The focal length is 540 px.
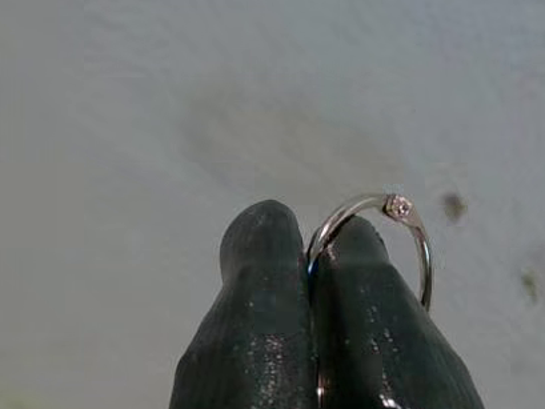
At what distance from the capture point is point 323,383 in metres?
0.07

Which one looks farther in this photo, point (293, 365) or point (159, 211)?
point (159, 211)

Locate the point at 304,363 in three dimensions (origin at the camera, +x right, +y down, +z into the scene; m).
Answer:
(0.004, 0.019, 0.064)

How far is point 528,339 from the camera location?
7.12 inches

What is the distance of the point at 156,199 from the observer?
0.715ft

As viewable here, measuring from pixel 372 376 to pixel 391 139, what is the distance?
0.13m

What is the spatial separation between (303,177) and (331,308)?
0.419 ft

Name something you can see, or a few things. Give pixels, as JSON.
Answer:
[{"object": "silver key ring", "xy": [404, 232]}]

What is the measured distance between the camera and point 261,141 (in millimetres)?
201

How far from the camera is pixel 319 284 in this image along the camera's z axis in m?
0.08

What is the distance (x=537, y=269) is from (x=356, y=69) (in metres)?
0.09

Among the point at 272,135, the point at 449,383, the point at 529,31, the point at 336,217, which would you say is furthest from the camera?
the point at 272,135

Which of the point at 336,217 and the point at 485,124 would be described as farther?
the point at 485,124

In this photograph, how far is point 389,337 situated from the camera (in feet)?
0.21

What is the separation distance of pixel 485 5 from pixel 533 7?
0.01 metres

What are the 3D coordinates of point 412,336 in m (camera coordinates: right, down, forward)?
(0.017, 0.016, 0.065)

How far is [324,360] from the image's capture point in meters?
0.07

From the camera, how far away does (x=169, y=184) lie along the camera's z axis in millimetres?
215
